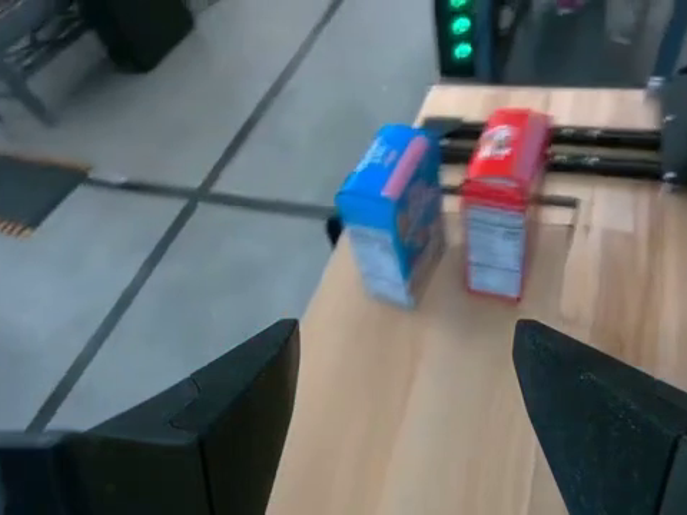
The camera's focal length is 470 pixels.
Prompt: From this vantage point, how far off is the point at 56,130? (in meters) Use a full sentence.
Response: The z-distance from the camera to the point at 56,130 is 2.86 m.

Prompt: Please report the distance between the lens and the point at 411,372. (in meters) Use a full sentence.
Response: Along the camera's viewing axis, the point at 411,372 is 0.34 m out.

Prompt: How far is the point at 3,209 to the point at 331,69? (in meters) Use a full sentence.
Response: A straight line from the point at 3,209 to the point at 331,69 would be 1.86 m long.

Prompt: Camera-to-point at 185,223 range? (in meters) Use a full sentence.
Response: From where the picture was taken, the point at 185,223 is about 2.06 m away.

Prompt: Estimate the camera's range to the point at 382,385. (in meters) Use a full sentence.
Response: The point at 382,385 sits 0.34 m from the camera.

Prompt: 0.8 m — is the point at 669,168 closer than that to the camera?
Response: Yes

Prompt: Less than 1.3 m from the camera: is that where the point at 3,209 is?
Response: No

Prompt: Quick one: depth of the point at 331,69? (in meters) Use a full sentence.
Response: From the lens, the point at 331,69 is about 2.55 m away.

